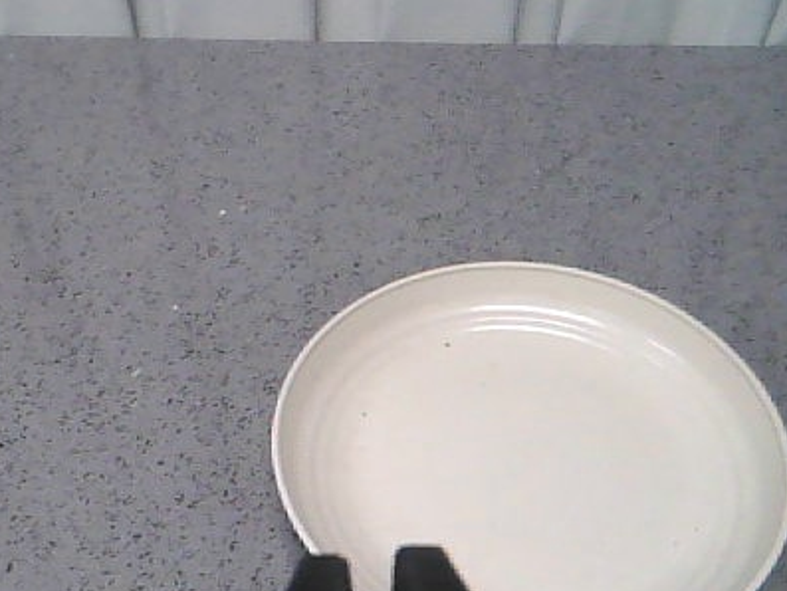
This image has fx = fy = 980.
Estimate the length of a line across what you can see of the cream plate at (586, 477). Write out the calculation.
Physical span ≈ 19.4 cm
Edges: (286, 381), (784, 541)
Span in the image = √((784 − 286)² + (541 − 381)²) = 523 px
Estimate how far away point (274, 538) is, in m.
0.379
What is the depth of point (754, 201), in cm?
52.2
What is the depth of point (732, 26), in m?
0.634
